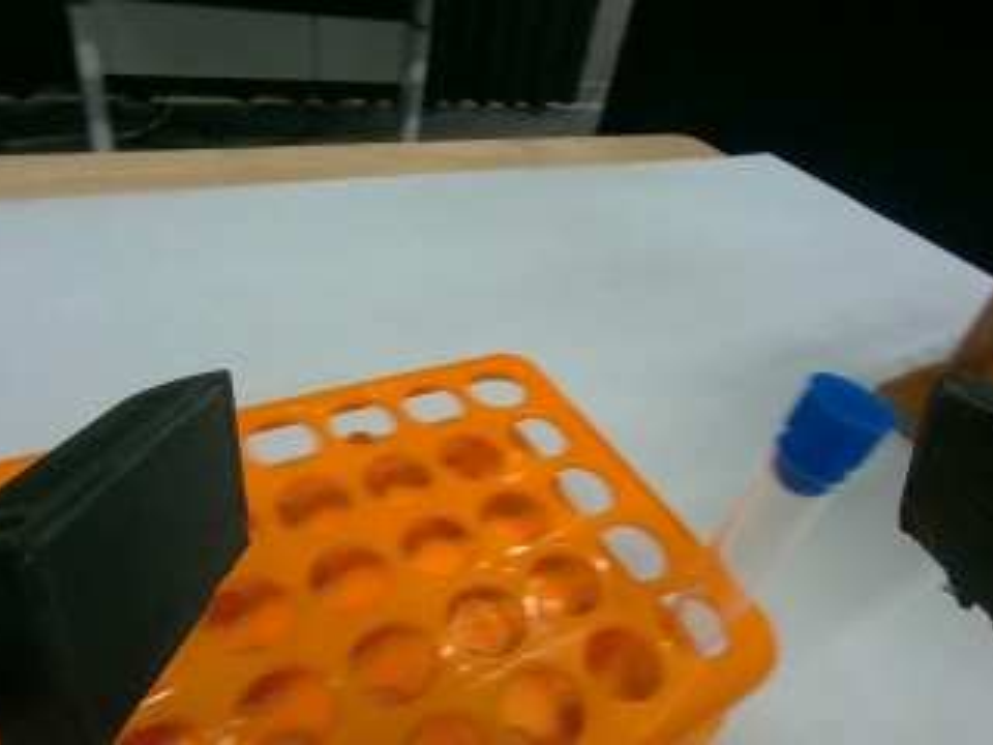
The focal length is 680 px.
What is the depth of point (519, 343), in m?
0.320
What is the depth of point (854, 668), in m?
0.217
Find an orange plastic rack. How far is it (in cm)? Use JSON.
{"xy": [439, 613], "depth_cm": 14.8}
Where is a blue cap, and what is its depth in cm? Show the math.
Location: (839, 423)
Edges: (783, 482), (864, 388)
Size in the image = √((864 - 783)² + (482 - 388)²) = 124 px
True size ≈ 2.3 cm
Depth = focal length · true size / size in the image = 680 · 2.3 / 124 = 12.6 cm
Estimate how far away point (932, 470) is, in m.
0.080
